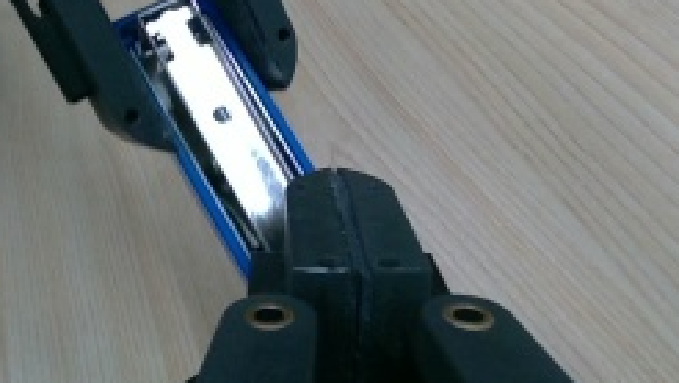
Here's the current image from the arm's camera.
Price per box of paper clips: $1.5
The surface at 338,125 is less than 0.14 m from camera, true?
no
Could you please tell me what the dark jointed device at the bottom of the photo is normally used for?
Gripping objects
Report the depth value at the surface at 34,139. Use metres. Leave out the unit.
0.220
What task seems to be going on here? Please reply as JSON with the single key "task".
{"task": "positioning a gripper near a blue and shiny metal object on a wood-grain surface"}
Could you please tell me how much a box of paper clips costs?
A box of paper clips costs $1.5.
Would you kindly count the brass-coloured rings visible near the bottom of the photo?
Two rings
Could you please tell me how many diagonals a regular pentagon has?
A regular pentagon has five diagonals.
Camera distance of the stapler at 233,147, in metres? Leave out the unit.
0.112
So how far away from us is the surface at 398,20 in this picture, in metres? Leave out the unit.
0.258
